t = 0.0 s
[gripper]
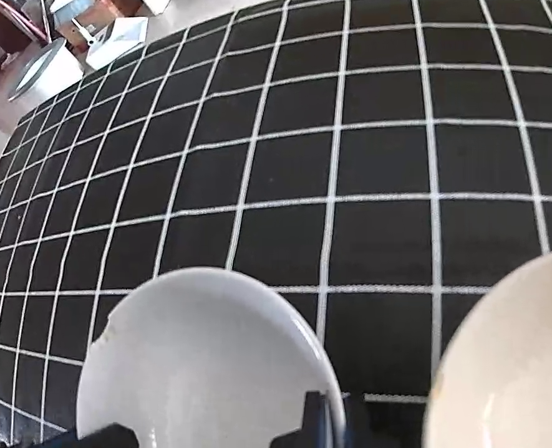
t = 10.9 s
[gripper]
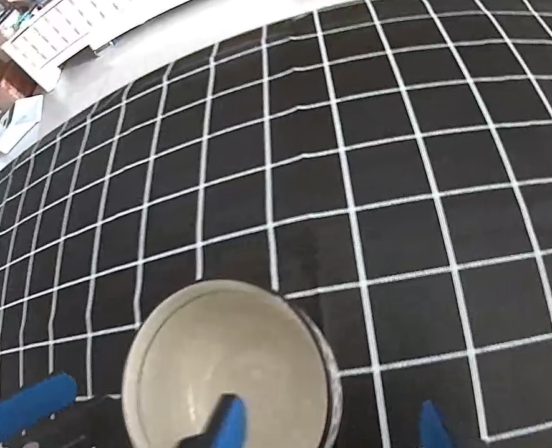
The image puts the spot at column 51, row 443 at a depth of 10.1 cm.
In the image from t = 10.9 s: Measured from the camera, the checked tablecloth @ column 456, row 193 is 20.9 cm away.
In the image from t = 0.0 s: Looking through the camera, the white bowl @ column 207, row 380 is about 15.0 cm away.
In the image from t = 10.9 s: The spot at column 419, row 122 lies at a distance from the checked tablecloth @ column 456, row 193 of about 6.0 cm.
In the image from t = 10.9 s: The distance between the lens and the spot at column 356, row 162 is 24.0 cm.
